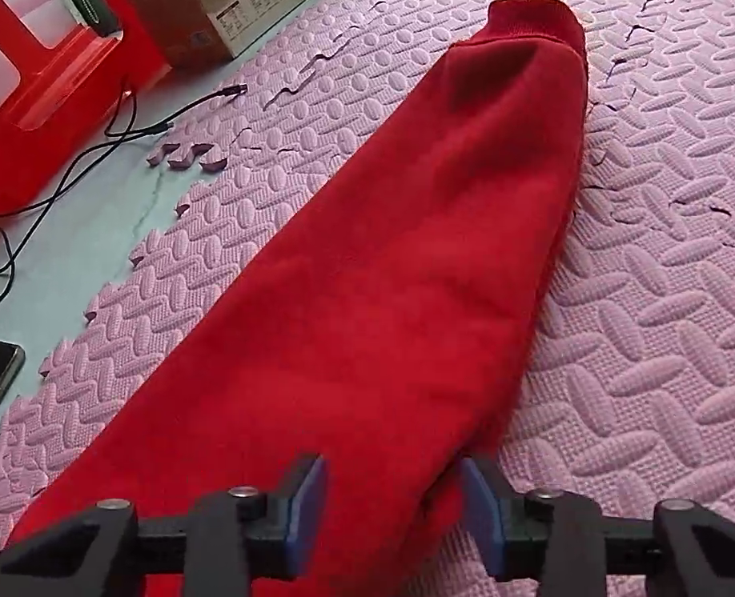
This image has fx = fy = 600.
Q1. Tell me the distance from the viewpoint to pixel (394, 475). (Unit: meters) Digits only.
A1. 0.193

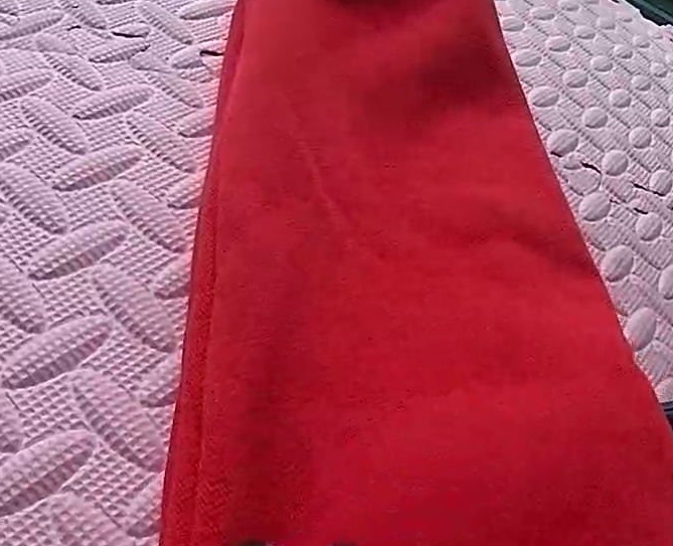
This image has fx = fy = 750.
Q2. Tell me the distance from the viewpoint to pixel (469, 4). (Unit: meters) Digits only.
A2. 0.310

